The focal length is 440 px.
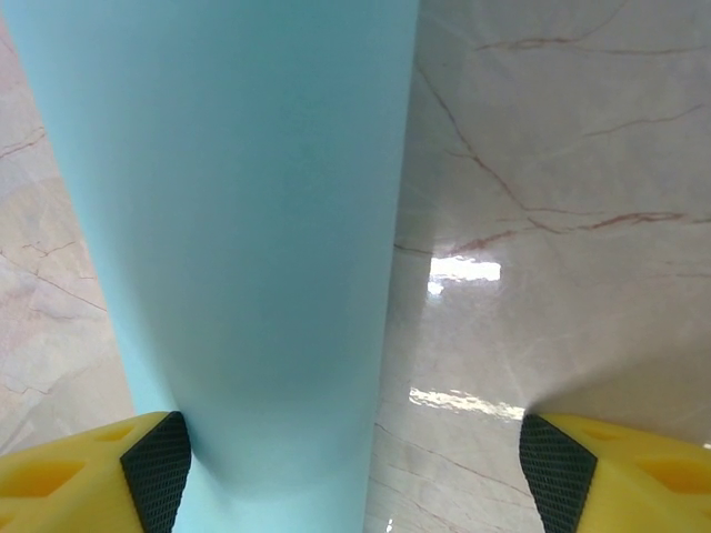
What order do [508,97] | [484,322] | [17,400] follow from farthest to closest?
[17,400]
[484,322]
[508,97]

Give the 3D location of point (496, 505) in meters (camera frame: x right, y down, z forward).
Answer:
(0.036, 0.059, 0.107)

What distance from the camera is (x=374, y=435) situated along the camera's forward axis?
4.43 inches

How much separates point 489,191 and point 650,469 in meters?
0.050

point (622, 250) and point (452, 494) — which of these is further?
point (452, 494)

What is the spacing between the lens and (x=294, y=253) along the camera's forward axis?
3.13 inches

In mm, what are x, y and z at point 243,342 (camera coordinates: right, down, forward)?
(-22, 16, 92)

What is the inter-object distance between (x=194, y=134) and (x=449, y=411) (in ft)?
0.252

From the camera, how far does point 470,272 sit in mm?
78

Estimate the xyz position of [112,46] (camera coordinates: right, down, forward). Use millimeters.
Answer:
(-39, -36, 71)

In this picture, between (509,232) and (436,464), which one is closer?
(509,232)

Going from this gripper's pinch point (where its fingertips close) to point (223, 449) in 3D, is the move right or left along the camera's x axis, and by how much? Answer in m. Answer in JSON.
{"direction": "left", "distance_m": 0.033}

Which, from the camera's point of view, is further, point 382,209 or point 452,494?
point 452,494

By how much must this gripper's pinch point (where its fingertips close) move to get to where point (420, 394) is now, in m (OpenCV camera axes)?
(0.014, -0.007, 0.006)

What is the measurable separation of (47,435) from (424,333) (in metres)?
0.217

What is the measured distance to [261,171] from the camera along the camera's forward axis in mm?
73

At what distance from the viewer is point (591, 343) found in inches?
2.98

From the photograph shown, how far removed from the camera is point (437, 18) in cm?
6.0

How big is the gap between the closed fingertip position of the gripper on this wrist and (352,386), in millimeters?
10

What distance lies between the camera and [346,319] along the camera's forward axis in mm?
87

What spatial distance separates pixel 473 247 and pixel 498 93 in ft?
0.082

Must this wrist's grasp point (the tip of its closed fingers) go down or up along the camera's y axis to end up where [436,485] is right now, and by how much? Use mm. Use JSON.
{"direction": "down", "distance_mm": 22}

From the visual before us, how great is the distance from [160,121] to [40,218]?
75 millimetres

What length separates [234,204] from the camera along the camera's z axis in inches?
3.03

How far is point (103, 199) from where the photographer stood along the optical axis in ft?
0.296

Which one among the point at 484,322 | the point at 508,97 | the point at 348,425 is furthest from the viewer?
the point at 348,425
